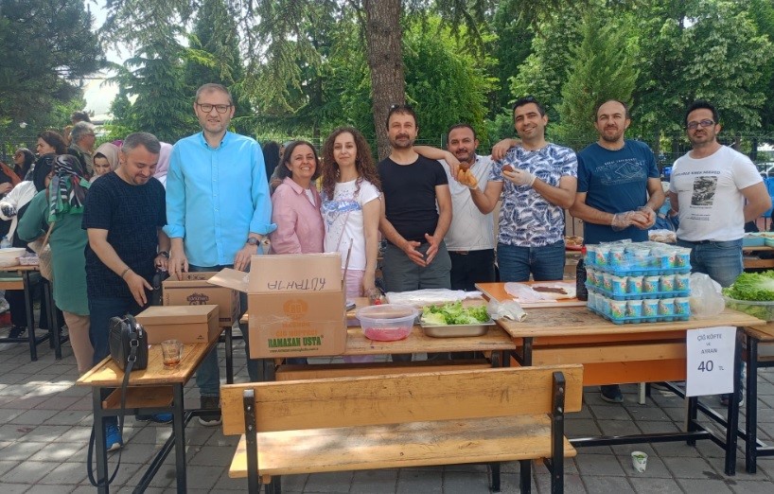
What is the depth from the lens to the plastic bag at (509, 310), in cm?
281.1
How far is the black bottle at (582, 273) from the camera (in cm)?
314.1
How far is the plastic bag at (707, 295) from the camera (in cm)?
287.3
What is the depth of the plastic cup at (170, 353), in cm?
264.6
